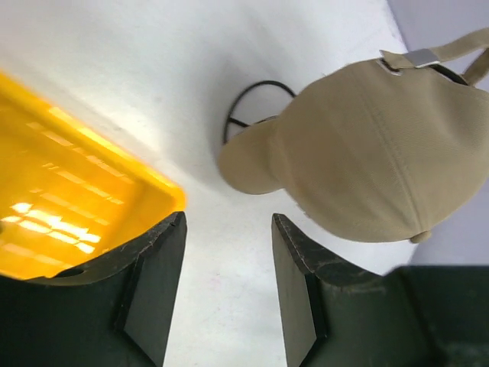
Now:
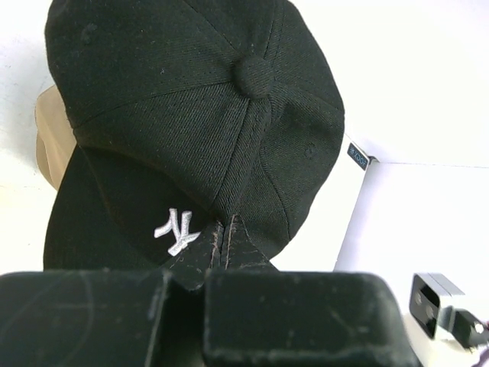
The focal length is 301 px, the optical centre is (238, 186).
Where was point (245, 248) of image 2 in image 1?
on the gripper
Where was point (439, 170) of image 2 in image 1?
out of view
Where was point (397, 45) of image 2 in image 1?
out of view
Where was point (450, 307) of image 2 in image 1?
out of view
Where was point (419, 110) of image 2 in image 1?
out of view
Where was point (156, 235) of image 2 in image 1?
out of view
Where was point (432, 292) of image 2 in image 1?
out of view
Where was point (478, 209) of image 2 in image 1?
out of view
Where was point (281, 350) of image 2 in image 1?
on the gripper
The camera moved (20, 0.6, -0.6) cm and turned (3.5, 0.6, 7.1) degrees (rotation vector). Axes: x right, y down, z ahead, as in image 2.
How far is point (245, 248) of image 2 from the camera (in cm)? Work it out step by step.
Same point in image 1: it moves with the camera, so can't triangulate
Depth by eye ~ 9.6 cm
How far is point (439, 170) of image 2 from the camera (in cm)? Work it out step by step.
Same point in image 1: out of view, so can't triangulate
Depth by eye ~ 75.8 cm
